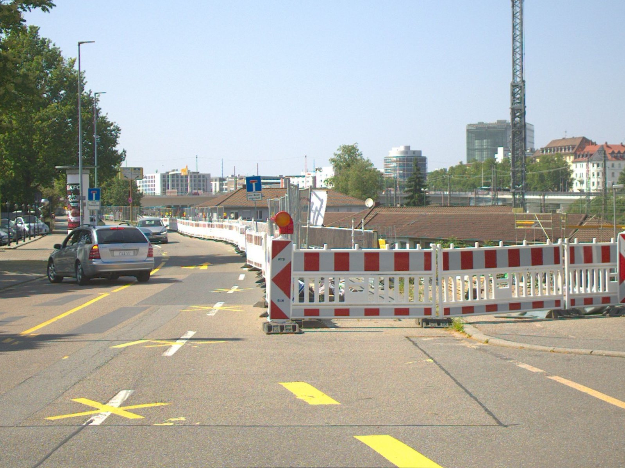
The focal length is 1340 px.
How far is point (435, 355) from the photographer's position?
1440 centimetres

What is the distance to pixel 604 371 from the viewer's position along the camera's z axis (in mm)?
12733

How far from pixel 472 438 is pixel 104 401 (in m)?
3.29

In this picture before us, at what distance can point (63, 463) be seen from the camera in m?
8.13

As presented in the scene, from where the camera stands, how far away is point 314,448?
851 centimetres

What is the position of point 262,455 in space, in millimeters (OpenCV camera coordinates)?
(-308, 1364, 8279)

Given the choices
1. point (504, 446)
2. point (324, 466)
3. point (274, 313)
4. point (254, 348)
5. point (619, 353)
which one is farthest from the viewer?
point (274, 313)

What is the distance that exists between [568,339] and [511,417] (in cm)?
590

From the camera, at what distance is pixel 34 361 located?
1394 centimetres

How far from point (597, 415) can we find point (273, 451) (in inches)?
109

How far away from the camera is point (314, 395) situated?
11205 millimetres

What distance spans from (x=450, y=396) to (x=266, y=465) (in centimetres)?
346

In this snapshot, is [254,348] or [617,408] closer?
[617,408]

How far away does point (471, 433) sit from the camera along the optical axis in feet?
30.0

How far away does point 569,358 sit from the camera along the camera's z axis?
13927 mm

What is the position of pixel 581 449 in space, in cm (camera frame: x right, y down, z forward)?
(170, 136, 847)

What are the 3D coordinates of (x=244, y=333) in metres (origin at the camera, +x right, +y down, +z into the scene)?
(-0.86, 1.26, 16.97)

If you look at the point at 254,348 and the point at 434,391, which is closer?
the point at 434,391

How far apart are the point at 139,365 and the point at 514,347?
14.1 ft

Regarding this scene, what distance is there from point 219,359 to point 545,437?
5.49 meters

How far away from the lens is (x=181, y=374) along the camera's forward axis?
12493 millimetres

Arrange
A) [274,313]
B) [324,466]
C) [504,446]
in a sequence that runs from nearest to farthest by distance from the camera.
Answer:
[324,466] → [504,446] → [274,313]

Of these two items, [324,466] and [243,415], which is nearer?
[324,466]
